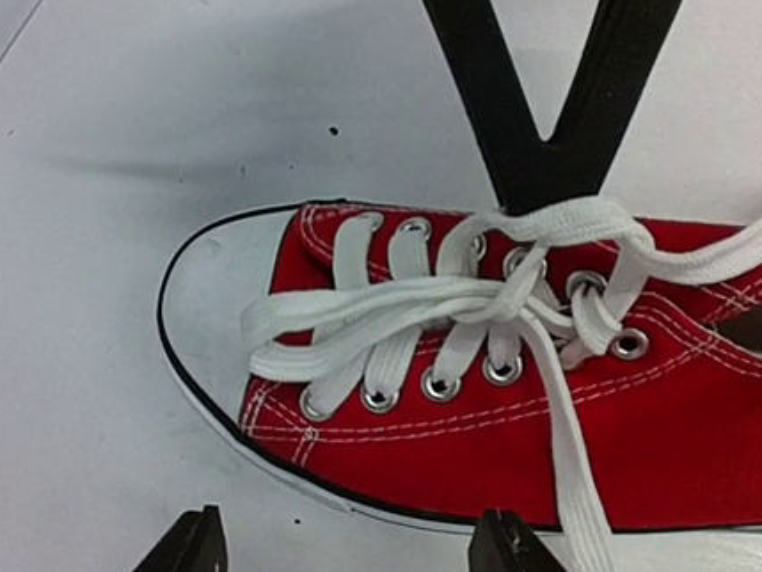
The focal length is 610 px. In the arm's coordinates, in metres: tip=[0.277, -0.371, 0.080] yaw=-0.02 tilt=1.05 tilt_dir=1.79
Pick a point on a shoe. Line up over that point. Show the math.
Shoe: pixel (713, 377)
Going straight down, the gripper lands at: (461, 544)
Gap right in the image ≈ 0.069 m
Gap up in the image ≈ 0.028 m
Image right, in the arm's axes = (cos(yaw), sin(yaw)) = (cos(-0.02), sin(-0.02)) = (1.000, -0.020)
Image up, in the arm's axes = (-sin(yaw), cos(yaw)) = (0.020, 1.000)
Move = gap right × image right + gap up × image up = 0.069 × (1.000, -0.020) + 0.028 × (0.020, 1.000) = (0.070, 0.027) m
New position = tip + move = (0.277, -0.371) + (0.070, 0.027) = (0.347, -0.344) m
Distance to move = √(0.070² + 0.027²) = 0.075 m
Lined up already (within 0.02 m)? 0.075 ≥ 0.02, so no
